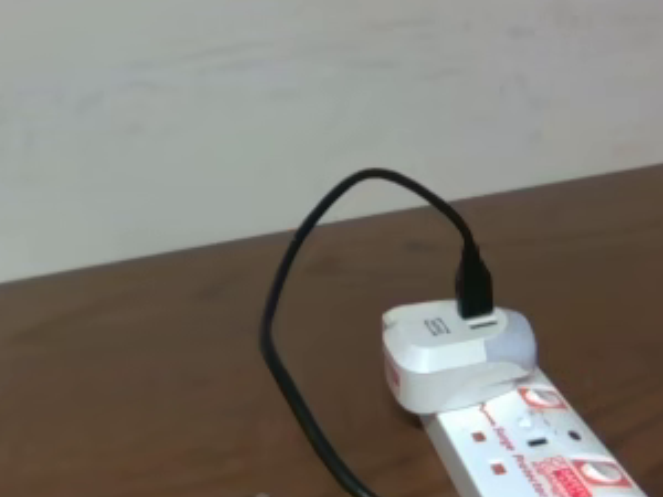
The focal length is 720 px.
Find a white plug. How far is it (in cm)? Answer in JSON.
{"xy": [456, 361], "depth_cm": 33.0}
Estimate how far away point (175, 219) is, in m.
0.601
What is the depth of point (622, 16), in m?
0.557
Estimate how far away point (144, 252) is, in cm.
61.4
